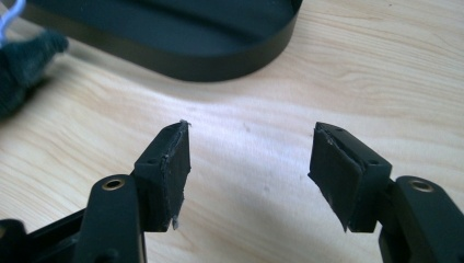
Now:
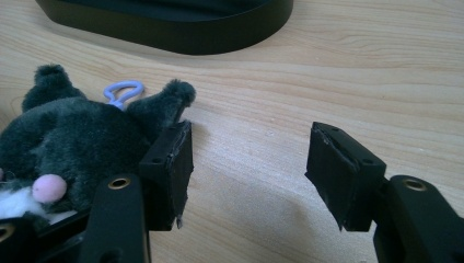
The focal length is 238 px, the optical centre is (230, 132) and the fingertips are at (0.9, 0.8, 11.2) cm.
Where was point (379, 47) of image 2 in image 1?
[379, 90]
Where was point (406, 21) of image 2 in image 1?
[407, 58]
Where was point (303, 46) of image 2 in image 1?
[303, 81]
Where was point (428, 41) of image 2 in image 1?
[425, 86]
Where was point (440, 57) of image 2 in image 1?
[434, 108]
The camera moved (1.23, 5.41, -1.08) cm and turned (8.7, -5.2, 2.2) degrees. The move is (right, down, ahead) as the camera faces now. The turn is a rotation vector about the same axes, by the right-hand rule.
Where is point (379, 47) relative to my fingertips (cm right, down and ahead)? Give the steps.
Match in image 1: (379, 90)
Lens distortion: small
Corrected for the turn = (379, 90) rotated by (-8.7, 5.2, -2.2) degrees = (407, 119)
Disparity in y = 119 - 47 = 72 px
Pixels from centre = 119 - 132 = -13 px
Depth = (focal length · move down - pixels from centre · move ahead) / disparity = (238 · 5.41 - (-13) · (-1.08)) / 72 = (1287.58 - 14.04) / 72 = 1273.54 / 72 = 17.7 cm
Right of the camera = (x - centre x) · depth / focal length = (379 - 230) · 17.7 / 238 = 11.1 cm
Down from the camera = (y - centre y) · depth / focal length = (47 - 132) · 17.7 / 238 = -6.3 cm
Offset = (right, down, depth) - fingertips = (11.1, -6.3, 17.7) - (0.9, 0.8, 11.2) = (10.2, -7.1, 6.5) cm
Is that point where the fingertips would close? no
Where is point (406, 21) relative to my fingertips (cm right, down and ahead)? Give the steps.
Match in image 1: (407, 58)
Lens distortion: small
Corrected for the turn = (407, 58) rotated by (-8.7, 5.2, -2.2) degrees = (433, 85)
Disparity in y = 85 - 21 = 64 px
Pixels from centre = 85 - 132 = -47 px
Depth = (focal length · move down - pixels from centre · move ahead) / disparity = (238 · 5.41 - (-47) · (-1.08)) / 64 = (1287.58 - 50.76) / 64 = 1236.82 / 64 = 19.3 cm
Right of the camera ≈ 14.4 cm
Down from the camera ≈ -9.1 cm
Offset = (right, down, depth) - fingertips = (14.4, -9.1, 19.3) - (0.9, 0.8, 11.2) = (13.5, -9.9, 8.1) cm
Is that point where the fingertips would close? no
